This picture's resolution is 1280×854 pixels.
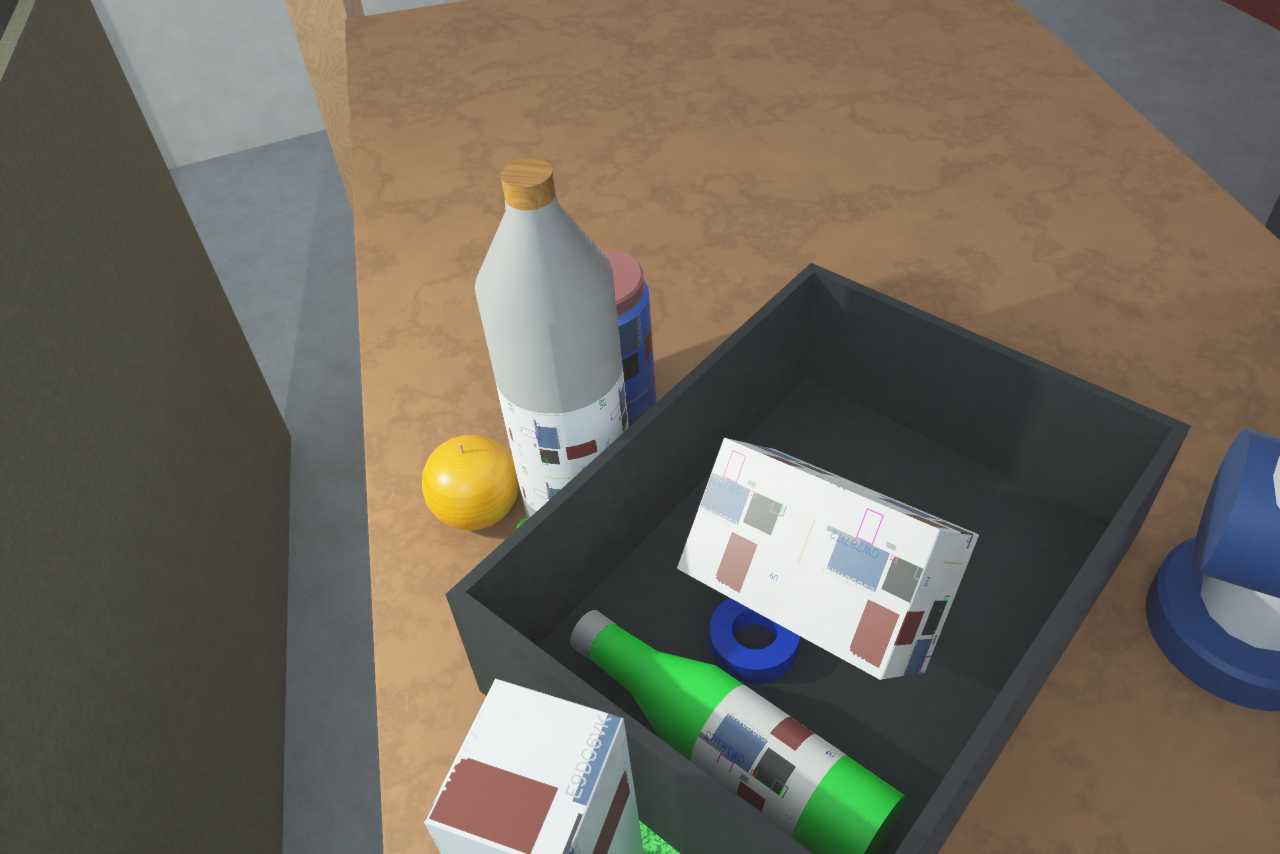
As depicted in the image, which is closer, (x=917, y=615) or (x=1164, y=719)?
(x=917, y=615)

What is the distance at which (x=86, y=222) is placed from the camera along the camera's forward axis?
3.945 feet

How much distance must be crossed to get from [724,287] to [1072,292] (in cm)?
32.6

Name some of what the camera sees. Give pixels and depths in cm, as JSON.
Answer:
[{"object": "box", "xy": [827, 558], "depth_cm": 63.3}]

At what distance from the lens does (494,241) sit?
24.41 inches

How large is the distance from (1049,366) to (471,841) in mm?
510

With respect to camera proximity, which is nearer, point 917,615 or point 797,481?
point 917,615

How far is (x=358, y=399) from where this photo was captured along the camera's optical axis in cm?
206.7

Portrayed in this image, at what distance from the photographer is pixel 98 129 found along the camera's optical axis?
1.30 metres

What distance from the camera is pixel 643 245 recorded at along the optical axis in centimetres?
104.7

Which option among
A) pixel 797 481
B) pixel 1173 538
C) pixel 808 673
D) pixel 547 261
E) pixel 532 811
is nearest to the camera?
pixel 532 811

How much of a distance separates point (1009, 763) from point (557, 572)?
0.32m

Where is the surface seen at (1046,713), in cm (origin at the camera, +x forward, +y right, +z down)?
(67.4, 26.9, 18.9)

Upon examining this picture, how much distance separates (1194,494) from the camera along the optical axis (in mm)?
789

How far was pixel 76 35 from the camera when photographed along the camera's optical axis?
1293 mm

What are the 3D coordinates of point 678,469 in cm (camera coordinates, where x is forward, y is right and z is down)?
(78.0, 2.9, 3.3)

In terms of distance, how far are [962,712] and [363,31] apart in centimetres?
120.8

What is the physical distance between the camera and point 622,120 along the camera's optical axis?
1216 mm
